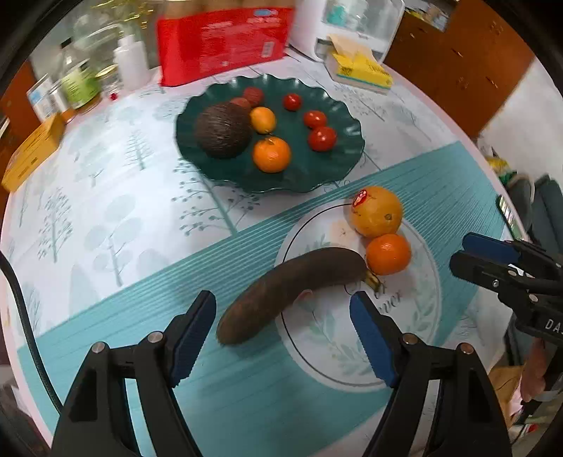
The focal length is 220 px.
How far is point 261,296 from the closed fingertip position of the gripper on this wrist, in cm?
2.7

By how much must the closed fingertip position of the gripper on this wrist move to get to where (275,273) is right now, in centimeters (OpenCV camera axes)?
(-0.3, -0.8, 3.1)

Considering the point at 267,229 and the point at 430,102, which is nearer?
the point at 267,229

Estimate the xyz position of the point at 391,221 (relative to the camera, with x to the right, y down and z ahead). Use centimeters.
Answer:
(10.3, -1.5, 18.2)

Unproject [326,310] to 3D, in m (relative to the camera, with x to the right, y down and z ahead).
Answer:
(0.042, 0.065, 0.183)

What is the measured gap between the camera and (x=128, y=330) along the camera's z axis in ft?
0.491

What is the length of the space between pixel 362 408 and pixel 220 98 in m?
0.421

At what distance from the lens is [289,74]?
0.342 metres

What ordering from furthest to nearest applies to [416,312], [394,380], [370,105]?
[370,105] > [416,312] > [394,380]

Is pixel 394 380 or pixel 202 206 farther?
pixel 202 206

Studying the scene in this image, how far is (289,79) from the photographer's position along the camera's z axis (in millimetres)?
285

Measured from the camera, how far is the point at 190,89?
290 mm

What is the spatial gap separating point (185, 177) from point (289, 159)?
0.115 meters

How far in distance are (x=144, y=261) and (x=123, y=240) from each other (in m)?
0.037

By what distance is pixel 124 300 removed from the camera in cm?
15.9

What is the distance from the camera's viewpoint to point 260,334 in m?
0.169

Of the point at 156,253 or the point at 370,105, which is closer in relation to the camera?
the point at 156,253

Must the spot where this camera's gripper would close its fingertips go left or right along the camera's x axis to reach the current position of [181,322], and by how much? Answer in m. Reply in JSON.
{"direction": "left", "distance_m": 0.042}

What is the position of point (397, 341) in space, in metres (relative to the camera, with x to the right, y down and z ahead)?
(0.047, 0.041, 0.070)

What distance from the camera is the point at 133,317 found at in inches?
6.11

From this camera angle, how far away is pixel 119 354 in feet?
0.201

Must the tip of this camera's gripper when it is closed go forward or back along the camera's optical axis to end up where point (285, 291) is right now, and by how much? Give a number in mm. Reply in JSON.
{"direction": "forward", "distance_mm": 25}

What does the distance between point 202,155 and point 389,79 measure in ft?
1.395

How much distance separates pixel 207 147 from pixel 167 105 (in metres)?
0.184

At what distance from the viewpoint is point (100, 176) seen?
204mm

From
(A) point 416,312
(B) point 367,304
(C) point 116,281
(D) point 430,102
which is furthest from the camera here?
(D) point 430,102

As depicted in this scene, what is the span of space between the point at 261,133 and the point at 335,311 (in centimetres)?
21.1
